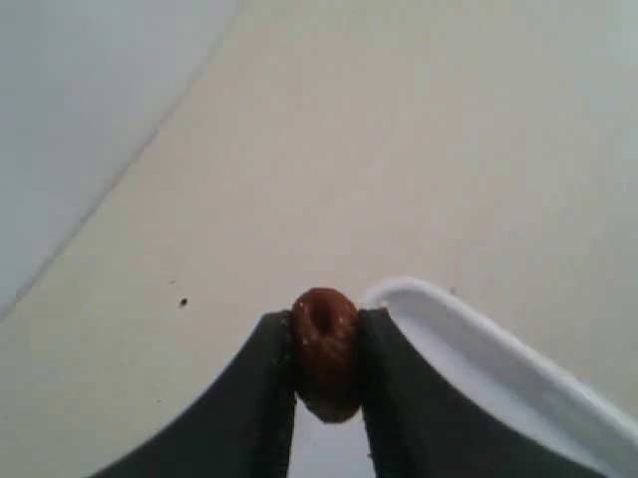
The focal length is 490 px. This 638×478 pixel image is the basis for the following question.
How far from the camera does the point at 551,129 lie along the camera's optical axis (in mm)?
269

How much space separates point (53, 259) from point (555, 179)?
1.091 ft

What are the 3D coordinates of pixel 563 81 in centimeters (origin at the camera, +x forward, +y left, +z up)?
(27.6, -13.7, 7.5)

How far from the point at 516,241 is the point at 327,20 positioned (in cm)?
20.6

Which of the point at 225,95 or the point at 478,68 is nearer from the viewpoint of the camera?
the point at 478,68

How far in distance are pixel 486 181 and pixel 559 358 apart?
0.097 meters

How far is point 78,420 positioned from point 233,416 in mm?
275

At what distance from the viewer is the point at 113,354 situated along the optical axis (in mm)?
310

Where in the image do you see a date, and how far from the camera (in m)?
(326, 359), 0.108 m

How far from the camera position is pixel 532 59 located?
286 mm

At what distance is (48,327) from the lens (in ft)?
1.098

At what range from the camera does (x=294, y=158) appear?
0.322 metres

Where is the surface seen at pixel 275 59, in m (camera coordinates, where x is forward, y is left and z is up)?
(0.359, 0.030, 0.115)

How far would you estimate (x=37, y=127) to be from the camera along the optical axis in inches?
12.05

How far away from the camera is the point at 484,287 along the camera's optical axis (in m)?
0.253

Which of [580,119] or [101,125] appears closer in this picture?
[580,119]

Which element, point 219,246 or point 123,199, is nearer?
point 219,246

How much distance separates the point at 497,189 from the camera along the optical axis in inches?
10.57
